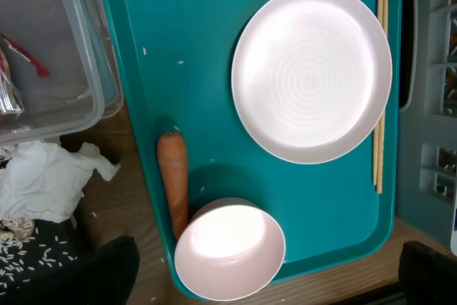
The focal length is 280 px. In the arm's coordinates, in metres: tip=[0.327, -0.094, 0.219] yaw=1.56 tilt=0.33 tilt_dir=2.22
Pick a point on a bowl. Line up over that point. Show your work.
Bowl: at (230, 250)
Where the gripper would land: (216, 133)
Gap right in the picture ≈ 0.011 m
Gap up in the picture ≈ -0.145 m
Picture right, in the arm's axes = (cos(yaw), sin(yaw)) = (cos(1.56), sin(1.56)) = (0.011, 1.000)
Picture up, in the arm's axes = (-sin(yaw), cos(yaw)) = (-1.000, 0.011)
Move = gap right * picture right + gap up * picture up = 0.011 * (0.011, 1.000) + (-0.145) * (-1.000, 0.011) = (0.145, 0.009) m
Target = tip + move = (0.327, -0.094) + (0.145, 0.009) = (0.472, -0.085) m
Distance to move = sqrt(0.145^2 + 0.009^2) = 0.145 m
Lined up to begin with (within 0.02 m)? 0.145 >= 0.02, so no
